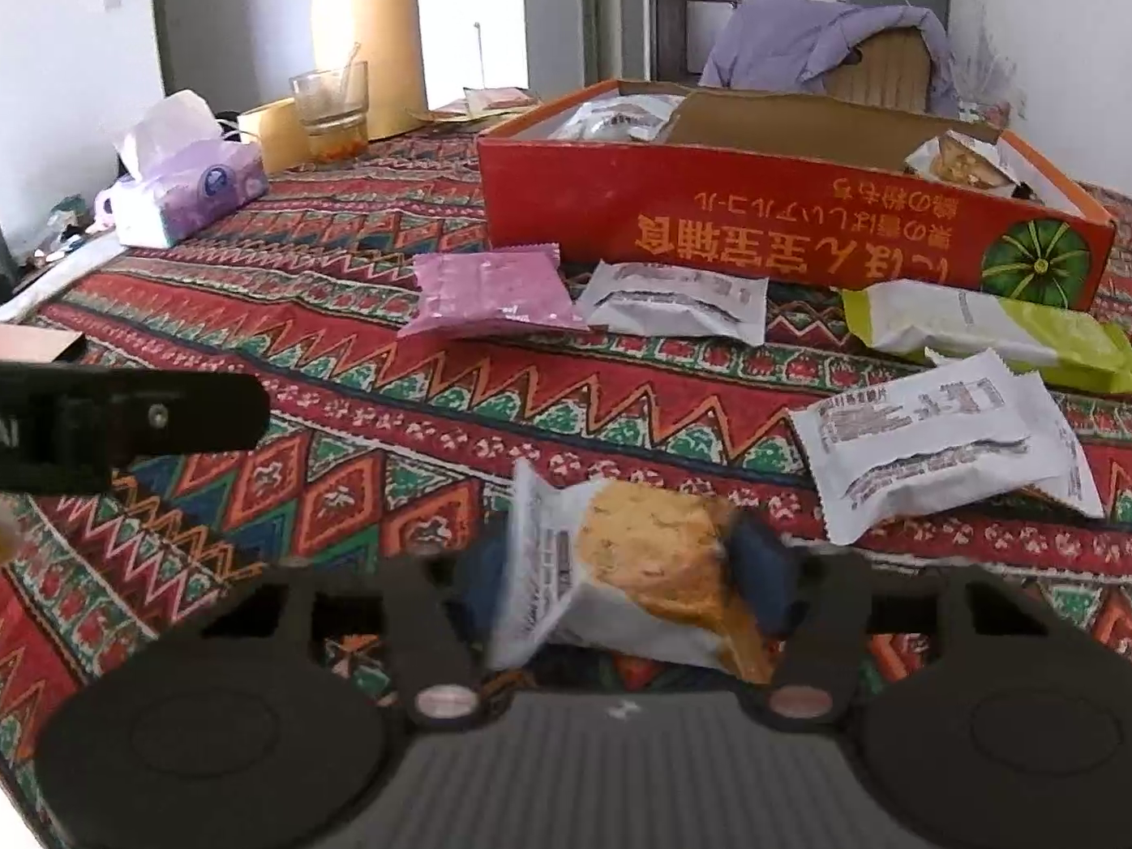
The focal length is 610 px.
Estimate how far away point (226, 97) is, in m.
2.956
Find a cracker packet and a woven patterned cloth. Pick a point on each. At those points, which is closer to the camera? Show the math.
Cracker packet: at (627, 297), depth ≈ 26.0 cm
Woven patterned cloth: at (392, 447), depth ≈ 20.4 cm
Compare the depths: 20.4 < 26.0
Answer: woven patterned cloth
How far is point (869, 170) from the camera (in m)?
0.239
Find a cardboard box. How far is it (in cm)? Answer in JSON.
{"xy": [780, 186], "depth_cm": 25.8}
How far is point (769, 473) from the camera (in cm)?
19.2
